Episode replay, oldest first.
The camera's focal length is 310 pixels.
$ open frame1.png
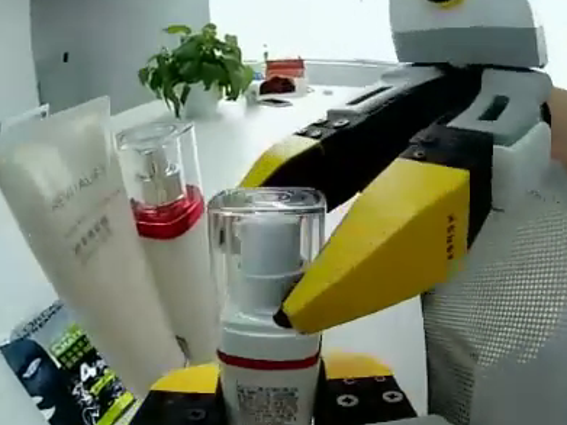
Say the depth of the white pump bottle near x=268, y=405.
The estimated depth of the white pump bottle near x=268, y=405 from the camera is 0.074 m.
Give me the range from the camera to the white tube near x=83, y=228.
Seen from the camera, the white tube near x=83, y=228 lies at a depth of 0.090 m.
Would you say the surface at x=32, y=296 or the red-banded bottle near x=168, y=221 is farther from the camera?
Of the two, the surface at x=32, y=296 and the red-banded bottle near x=168, y=221, the farther is the surface at x=32, y=296.
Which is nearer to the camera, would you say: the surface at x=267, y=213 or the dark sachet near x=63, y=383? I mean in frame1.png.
Measured from the camera, the closer of the surface at x=267, y=213 and the dark sachet near x=63, y=383 is the surface at x=267, y=213.
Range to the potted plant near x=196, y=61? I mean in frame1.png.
Seen from the camera, the potted plant near x=196, y=61 lies at a depth of 0.838 m.
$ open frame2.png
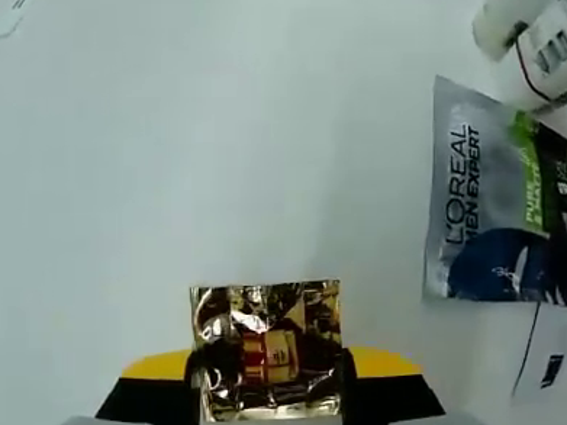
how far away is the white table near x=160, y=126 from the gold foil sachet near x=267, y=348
Straight-line distance, the gold foil sachet near x=267, y=348 to the white table near x=160, y=126: 0.112 m.
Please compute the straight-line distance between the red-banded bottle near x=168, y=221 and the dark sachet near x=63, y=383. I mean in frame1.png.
The dark sachet near x=63, y=383 lies at a distance from the red-banded bottle near x=168, y=221 of about 0.171 m.
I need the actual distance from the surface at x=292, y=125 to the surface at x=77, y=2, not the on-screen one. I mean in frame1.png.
distance from the surface at x=292, y=125 to the surface at x=77, y=2 is roughly 3.060 m
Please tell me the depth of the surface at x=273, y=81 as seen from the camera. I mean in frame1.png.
The surface at x=273, y=81 has a depth from the camera of 1.460 m.
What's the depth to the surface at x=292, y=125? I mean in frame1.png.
The z-distance from the camera to the surface at x=292, y=125 is 0.831 m.
